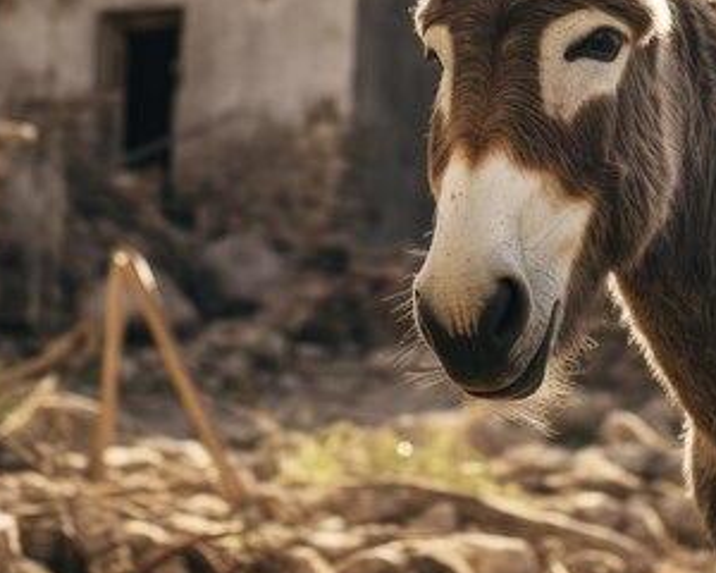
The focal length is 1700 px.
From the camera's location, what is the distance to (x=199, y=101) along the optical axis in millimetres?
18377

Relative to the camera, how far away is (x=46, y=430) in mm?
8772

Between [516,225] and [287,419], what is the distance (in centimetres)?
942

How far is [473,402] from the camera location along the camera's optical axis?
2869 mm

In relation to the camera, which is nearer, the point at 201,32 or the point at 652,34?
the point at 652,34

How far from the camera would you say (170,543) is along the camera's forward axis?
6.22m

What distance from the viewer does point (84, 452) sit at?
881 centimetres

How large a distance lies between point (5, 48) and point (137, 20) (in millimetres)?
1601

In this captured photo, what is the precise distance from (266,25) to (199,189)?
6.23 ft

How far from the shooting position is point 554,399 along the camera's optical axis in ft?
9.91

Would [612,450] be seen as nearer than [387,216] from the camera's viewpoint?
Yes

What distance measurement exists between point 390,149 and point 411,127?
569 millimetres

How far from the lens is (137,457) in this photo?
8.57m

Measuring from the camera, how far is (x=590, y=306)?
2.88m

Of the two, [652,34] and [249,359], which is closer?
[652,34]

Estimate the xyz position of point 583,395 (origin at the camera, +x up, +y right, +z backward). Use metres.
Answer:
(-0.79, 1.65, -12.46)

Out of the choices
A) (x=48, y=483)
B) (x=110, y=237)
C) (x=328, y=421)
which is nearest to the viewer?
(x=48, y=483)

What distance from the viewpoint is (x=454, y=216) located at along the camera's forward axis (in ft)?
8.69

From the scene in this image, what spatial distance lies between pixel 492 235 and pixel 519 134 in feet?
0.67

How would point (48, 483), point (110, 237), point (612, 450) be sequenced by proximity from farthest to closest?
point (110, 237), point (612, 450), point (48, 483)

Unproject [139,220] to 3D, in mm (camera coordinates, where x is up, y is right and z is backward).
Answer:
(649, -2156, -16772)

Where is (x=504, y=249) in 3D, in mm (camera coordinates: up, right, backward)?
(57, 225, -2596)

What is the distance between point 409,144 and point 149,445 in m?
9.76
